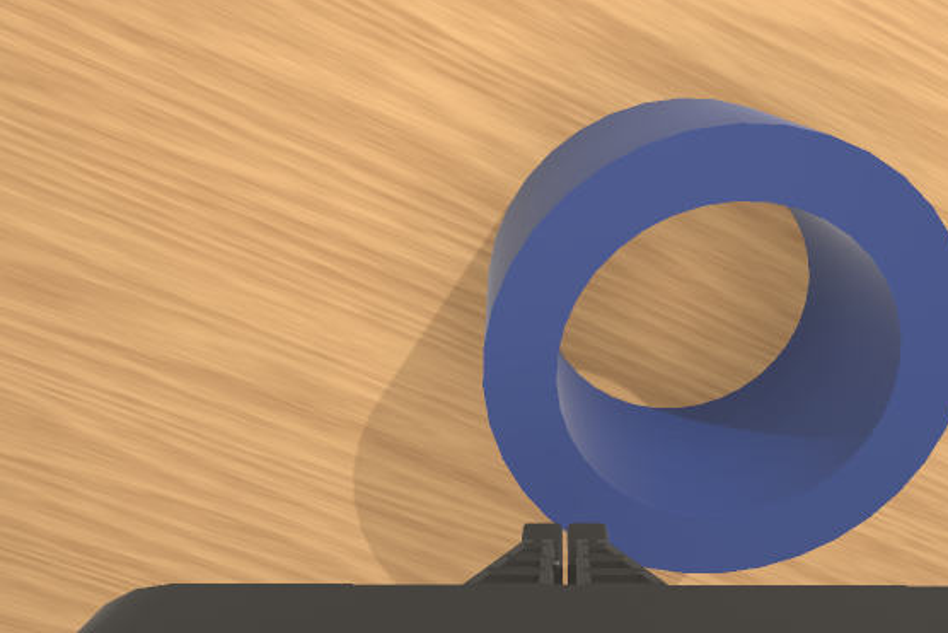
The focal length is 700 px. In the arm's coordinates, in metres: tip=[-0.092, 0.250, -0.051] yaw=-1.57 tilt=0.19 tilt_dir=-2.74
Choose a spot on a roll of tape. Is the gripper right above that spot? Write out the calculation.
Roll of tape: at (773, 430)
Going straight down, the gripper lands at: (559, 500)
Gap right in the image ~ 0.059 m
Gap up in the image ~ 0.000 m
Image right, in the arm's axes = (cos(yaw), sin(yaw)) = (cos(-1.57), sin(-1.57)) = (0.001, -1.000)
Image up, in the arm's axes = (-sin(yaw), cos(yaw)) = (1.000, 0.001)
Move = gap right * image right + gap up * image up = 0.059 * (0.001, -1.000) + 0.000 * (1.000, 0.001) = (0.000, -0.059) m
Goal = tip + move = (-0.092, 0.250) + (0.000, -0.059) = (-0.092, 0.191) m
Length of the move = sqrt(0.000**2 + (-0.059)**2) = 0.059 m
Lined up (within 0.02 m)? 0.059 >= 0.02, so no
